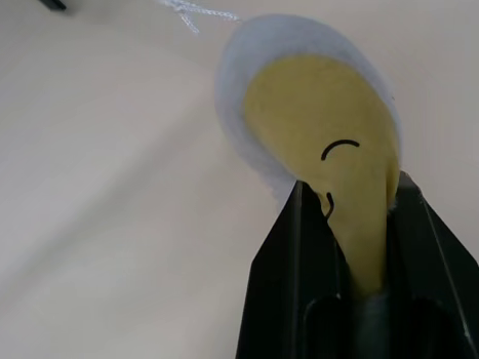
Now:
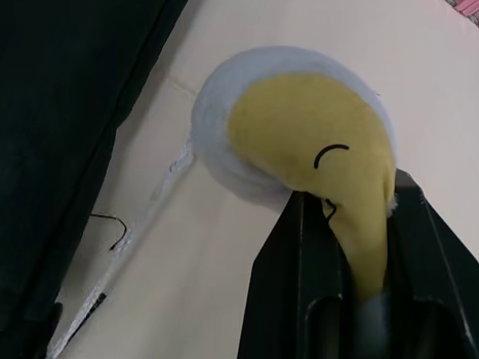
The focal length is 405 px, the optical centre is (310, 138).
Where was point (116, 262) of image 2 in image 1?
out of view
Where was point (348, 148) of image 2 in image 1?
moved
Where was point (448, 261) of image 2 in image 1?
on the gripper
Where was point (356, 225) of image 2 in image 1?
moved
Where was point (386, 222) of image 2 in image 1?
on the gripper
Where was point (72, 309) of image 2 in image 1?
out of view
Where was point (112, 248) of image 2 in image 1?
out of view
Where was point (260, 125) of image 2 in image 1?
moved
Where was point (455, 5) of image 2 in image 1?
out of view
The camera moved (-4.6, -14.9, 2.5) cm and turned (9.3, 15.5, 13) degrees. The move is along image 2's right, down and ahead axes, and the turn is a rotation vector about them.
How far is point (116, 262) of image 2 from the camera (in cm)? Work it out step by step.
Same point in image 1: out of view, so can't triangulate
Depth ~ 13.0 cm
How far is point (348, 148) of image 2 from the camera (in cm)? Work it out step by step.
Same point in image 1: it moved, so can't triangulate
Depth ~ 6.6 cm
